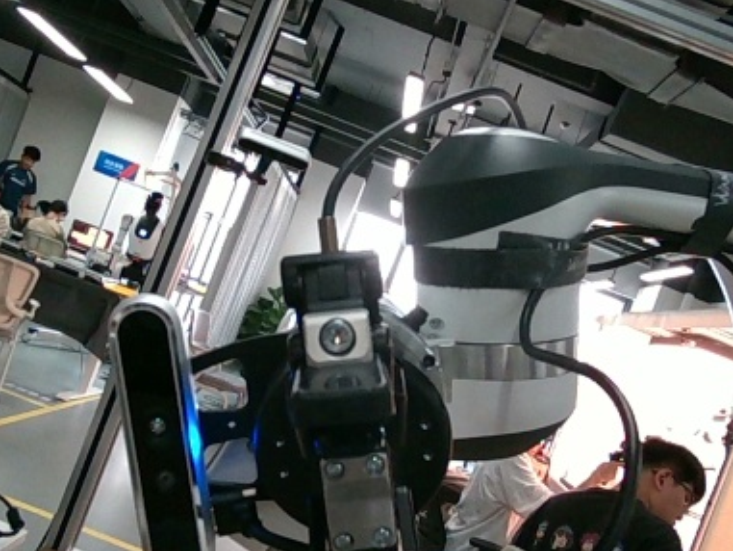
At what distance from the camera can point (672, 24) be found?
3.939 feet

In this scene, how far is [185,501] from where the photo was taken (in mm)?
178

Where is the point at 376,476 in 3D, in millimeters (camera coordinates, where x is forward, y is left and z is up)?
(162, -2, -44)

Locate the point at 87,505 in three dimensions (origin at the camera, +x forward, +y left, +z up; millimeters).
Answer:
(1155, 442, -364)

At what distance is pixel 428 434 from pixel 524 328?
149mm

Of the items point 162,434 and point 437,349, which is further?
point 437,349

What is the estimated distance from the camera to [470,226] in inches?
15.00

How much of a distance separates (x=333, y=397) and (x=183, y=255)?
1.073 m

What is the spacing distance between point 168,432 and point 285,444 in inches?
1.93

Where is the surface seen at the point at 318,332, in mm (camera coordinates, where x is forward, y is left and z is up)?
(169, 11, -13)

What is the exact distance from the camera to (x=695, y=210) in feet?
1.286

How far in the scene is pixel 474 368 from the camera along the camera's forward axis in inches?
14.95

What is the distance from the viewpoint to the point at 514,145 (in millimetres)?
385

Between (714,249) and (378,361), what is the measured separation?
0.992ft

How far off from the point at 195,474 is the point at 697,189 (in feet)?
1.035

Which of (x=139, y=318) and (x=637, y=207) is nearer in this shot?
(x=139, y=318)

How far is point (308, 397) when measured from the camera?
0.160 metres

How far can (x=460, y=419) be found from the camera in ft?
1.241

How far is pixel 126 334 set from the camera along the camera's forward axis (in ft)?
0.572

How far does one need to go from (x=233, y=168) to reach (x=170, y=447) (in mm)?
1030
